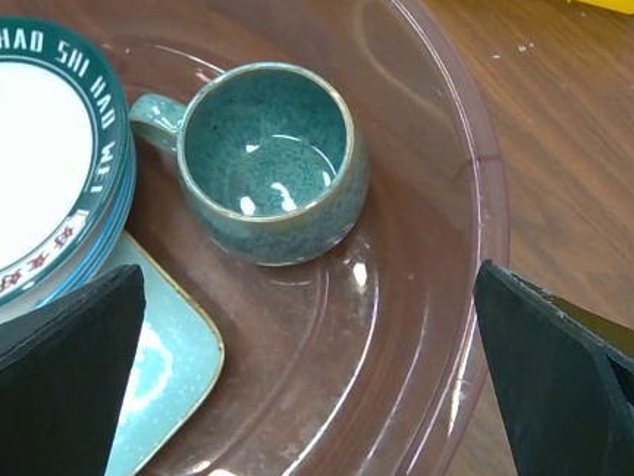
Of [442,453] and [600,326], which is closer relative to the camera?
[600,326]

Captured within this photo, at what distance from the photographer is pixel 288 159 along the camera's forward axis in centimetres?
37.0

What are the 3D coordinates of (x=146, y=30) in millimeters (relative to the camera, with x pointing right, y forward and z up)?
(-125, 412, 152)

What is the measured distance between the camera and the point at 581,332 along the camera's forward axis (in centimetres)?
9.7

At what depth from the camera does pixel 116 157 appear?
1.037 ft

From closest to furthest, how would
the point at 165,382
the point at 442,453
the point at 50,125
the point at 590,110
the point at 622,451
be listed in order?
the point at 622,451 → the point at 442,453 → the point at 165,382 → the point at 50,125 → the point at 590,110

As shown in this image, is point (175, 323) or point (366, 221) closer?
point (175, 323)

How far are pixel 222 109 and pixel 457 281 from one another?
0.178 metres

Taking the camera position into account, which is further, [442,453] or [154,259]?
[154,259]

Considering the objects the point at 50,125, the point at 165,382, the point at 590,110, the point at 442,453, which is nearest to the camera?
the point at 442,453

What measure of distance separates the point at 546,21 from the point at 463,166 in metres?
0.245

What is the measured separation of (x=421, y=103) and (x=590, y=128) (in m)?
0.192

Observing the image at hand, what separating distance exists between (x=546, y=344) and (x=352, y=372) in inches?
9.85

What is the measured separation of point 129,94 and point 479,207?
0.289m

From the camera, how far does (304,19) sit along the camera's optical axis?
302mm

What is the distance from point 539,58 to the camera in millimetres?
391

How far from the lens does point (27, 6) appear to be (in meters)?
0.403

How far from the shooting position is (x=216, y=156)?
0.344m

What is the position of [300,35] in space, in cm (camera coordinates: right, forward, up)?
(-1.0, 31.9, 11.4)

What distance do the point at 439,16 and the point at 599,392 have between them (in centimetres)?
36.7

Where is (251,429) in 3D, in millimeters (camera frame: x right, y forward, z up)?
(-38, 343, -112)

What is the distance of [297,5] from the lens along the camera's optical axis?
29.6 centimetres

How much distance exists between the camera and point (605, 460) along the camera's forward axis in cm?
8.6
